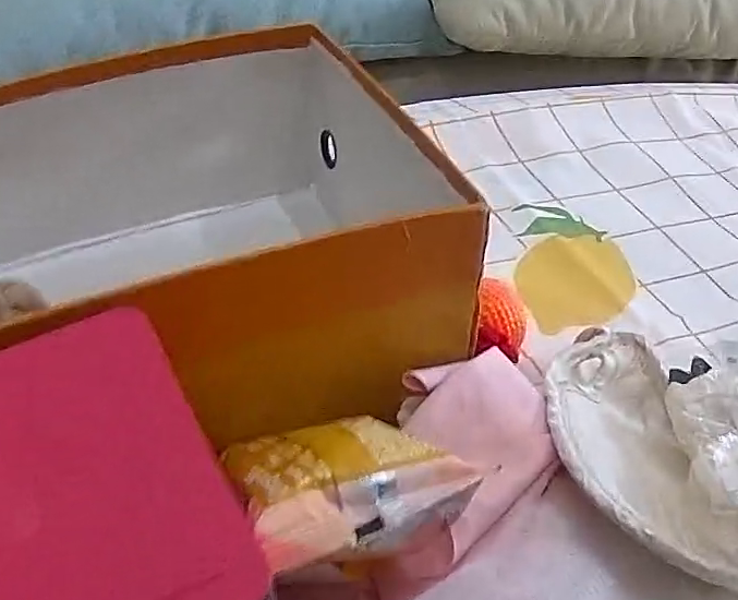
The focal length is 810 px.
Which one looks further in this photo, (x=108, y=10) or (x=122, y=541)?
(x=108, y=10)

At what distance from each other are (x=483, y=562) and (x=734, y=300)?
0.267m

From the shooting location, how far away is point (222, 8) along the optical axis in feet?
1.889

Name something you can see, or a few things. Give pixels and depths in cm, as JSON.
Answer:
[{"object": "red lid", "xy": [24, 515], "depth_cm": 19.1}, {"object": "pink cloth", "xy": [476, 428], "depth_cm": 30.6}, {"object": "orange box", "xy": [307, 319], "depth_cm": 29.6}]

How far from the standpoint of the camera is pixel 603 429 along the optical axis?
321 mm

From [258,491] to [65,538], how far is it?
7.2 cm

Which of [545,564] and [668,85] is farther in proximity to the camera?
[668,85]

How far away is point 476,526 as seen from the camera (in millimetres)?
282

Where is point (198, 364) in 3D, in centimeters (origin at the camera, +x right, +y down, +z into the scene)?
(-6.1, 2.2, 28.7)

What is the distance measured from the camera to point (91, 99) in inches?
16.53

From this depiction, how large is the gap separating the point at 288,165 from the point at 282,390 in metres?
0.216

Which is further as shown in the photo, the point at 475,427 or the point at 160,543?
the point at 475,427

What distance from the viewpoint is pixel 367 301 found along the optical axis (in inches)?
11.93

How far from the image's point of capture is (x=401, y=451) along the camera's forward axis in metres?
0.256

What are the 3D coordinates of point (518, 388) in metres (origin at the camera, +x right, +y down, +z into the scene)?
(0.060, 0.036, 0.325)

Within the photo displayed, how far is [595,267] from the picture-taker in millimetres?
464

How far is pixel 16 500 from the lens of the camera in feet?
0.638

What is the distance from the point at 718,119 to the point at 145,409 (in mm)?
566
